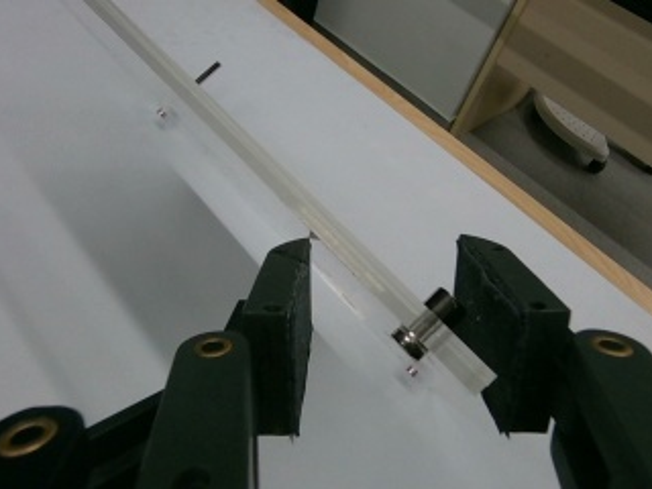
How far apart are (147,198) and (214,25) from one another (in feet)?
0.976

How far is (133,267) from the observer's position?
0.305 meters

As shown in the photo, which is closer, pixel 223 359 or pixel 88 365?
pixel 223 359

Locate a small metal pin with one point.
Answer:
[422, 324]

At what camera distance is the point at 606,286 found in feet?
1.306

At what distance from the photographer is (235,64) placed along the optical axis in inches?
19.43

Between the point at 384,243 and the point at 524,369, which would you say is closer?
the point at 524,369

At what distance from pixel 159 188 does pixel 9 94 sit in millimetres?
163

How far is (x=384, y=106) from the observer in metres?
0.504

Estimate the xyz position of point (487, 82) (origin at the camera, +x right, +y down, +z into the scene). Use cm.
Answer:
(54.6, -54.5, 146.0)

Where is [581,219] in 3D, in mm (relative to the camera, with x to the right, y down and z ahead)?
(888, -89, 1491)

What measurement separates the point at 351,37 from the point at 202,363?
1840 mm

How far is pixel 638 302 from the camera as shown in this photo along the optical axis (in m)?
0.419

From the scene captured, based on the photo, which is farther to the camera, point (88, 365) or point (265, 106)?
point (265, 106)

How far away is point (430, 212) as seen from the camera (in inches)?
16.03

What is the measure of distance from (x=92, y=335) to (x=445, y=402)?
22.6 centimetres

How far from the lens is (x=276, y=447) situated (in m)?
0.252

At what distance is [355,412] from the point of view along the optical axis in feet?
0.901
